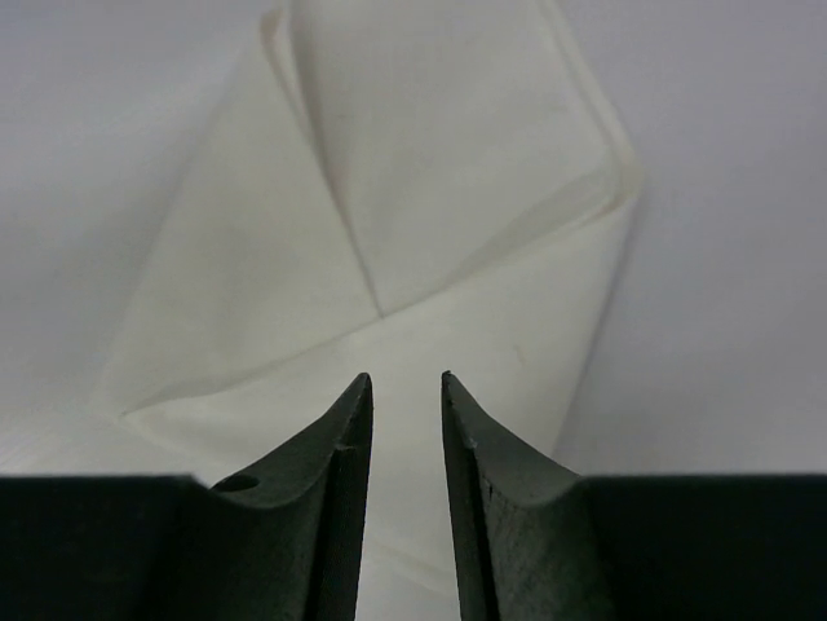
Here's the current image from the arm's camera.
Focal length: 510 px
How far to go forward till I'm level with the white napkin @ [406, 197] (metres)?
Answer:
0.141 m
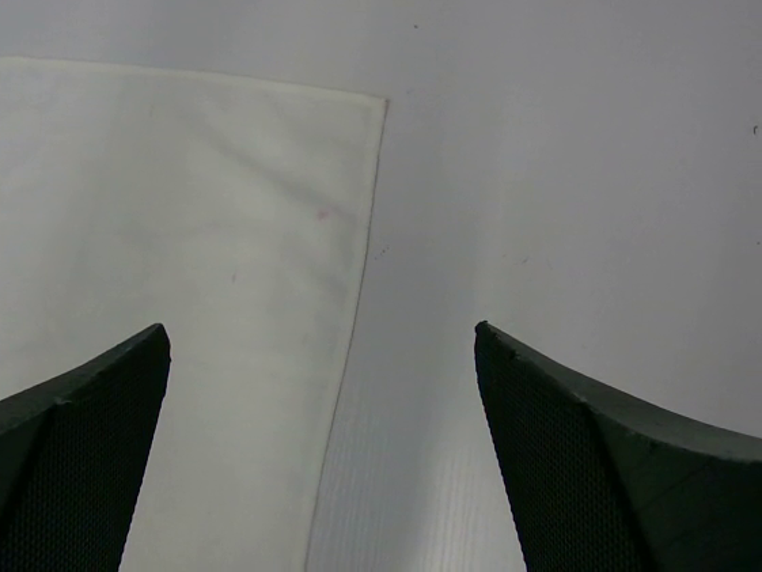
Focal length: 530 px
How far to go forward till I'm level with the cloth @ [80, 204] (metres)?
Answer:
0.246 m
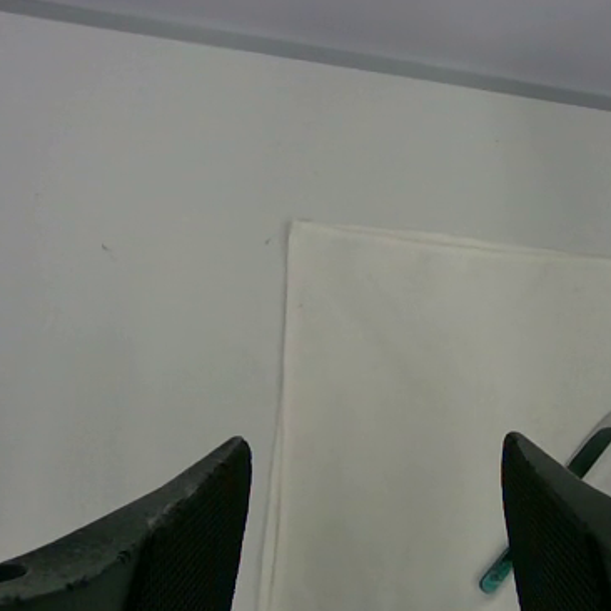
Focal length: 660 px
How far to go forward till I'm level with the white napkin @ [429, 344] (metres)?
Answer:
0.288 m
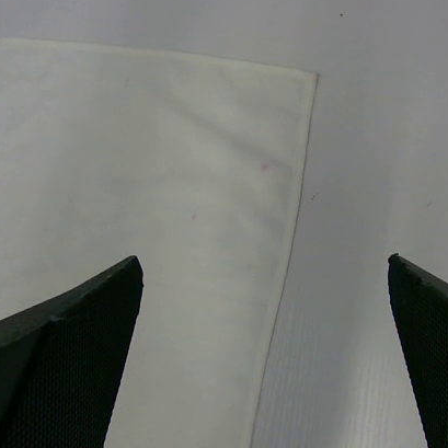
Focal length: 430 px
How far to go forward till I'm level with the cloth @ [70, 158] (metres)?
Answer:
0.247 m
